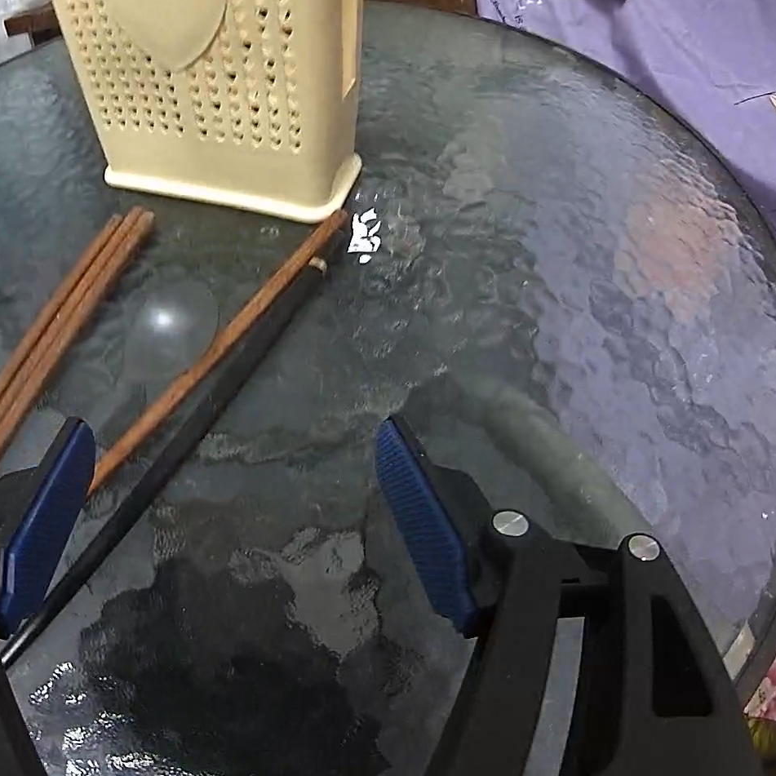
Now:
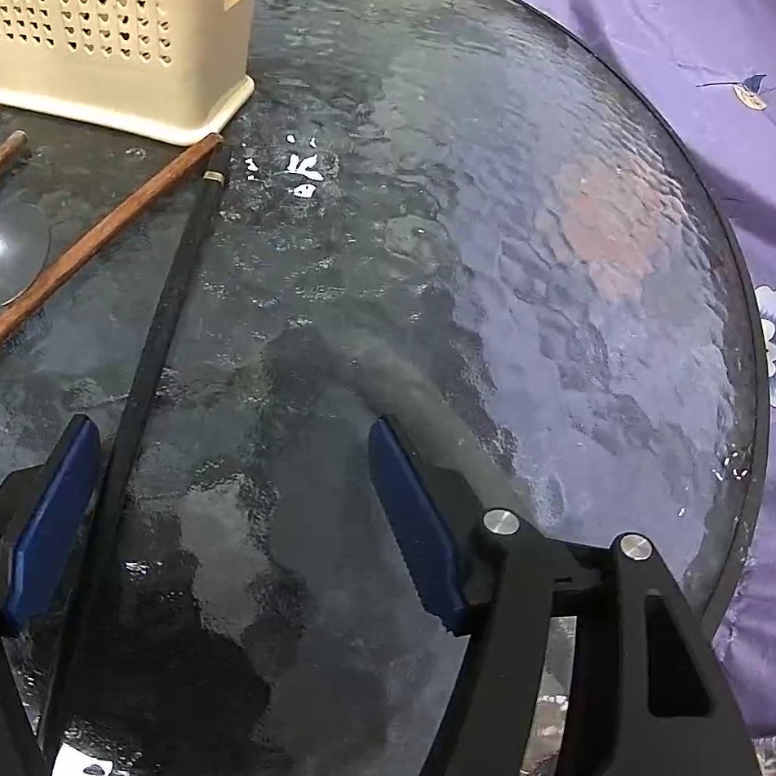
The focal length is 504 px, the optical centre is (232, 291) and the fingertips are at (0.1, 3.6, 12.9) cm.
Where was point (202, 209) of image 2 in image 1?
[333, 278]
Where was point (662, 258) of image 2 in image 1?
[724, 280]
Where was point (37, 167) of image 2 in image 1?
[177, 246]
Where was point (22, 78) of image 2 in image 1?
[149, 163]
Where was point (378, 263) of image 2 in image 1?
[496, 314]
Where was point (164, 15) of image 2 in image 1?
[294, 105]
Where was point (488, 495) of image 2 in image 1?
[604, 507]
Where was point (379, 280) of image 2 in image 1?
[497, 329]
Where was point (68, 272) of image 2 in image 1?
[235, 340]
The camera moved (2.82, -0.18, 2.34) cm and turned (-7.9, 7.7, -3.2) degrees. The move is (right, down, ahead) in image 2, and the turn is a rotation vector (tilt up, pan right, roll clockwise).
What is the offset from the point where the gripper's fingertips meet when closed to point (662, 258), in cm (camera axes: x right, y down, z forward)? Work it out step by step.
Match in image 1: (724, 280)
Lens distortion: too large to triangulate
Depth ≈ 17.9 cm
Right of the camera ≈ 21.1 cm
Down from the camera ≈ -1.6 cm
From the fingertips = (right, down, depth) - fingertips = (21.1, -1.6, 17.9) - (0.1, 3.6, 12.9) = (21.0, -5.2, 5.0) cm
Between the fingers? no
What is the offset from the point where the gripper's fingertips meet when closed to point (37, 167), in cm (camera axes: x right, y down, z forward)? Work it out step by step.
Match in image 1: (177, 246)
Lens distortion: too large to triangulate
Depth ≈ 19.5 cm
Right of the camera ≈ -8.2 cm
Down from the camera ≈ -5.2 cm
From the fingertips = (right, down, depth) - fingertips = (-8.2, -5.2, 19.5) - (0.1, 3.6, 12.9) = (-8.3, -8.8, 6.6) cm
Between the fingers? no
